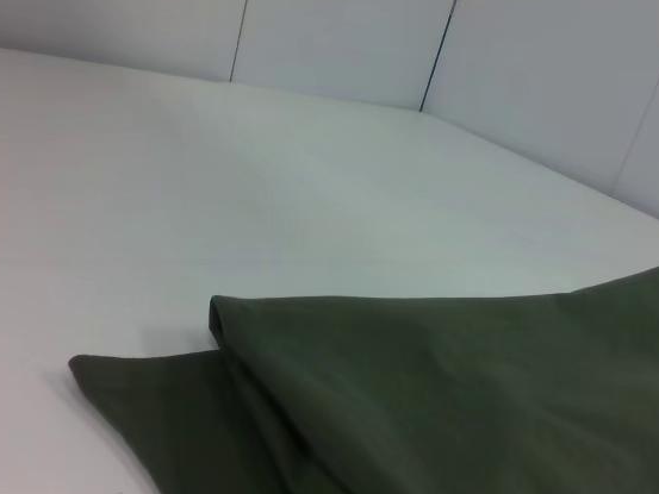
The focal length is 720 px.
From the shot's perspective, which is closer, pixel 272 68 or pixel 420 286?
pixel 420 286

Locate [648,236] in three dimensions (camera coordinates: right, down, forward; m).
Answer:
(0.364, -0.012, 0.851)

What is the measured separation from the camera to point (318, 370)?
29.9 centimetres

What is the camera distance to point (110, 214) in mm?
483

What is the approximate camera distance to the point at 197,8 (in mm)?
985

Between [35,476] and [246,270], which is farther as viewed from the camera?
[246,270]

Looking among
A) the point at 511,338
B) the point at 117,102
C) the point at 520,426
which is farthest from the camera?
the point at 117,102

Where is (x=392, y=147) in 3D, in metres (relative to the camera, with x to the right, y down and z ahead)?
(0.082, -0.130, 0.946)

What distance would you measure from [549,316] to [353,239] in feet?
0.51

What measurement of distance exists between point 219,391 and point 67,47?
0.73 m

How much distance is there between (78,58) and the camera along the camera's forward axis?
92.3cm

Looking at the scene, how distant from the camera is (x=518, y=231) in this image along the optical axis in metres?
0.72

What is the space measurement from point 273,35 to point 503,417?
2.790ft

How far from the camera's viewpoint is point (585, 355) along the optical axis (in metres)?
0.46

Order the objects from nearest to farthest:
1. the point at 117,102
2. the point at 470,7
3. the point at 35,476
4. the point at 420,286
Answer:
the point at 35,476, the point at 420,286, the point at 117,102, the point at 470,7

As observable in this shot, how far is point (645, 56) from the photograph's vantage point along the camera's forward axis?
0.99 m

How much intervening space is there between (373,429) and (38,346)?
15.4 cm

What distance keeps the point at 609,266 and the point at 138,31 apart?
647 millimetres

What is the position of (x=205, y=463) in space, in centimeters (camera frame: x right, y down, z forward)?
(-4.7, 8.2, 27.1)

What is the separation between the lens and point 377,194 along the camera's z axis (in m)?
0.71

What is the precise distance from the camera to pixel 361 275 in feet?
1.64

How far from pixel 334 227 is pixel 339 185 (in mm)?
135

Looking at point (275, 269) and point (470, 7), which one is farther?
point (470, 7)
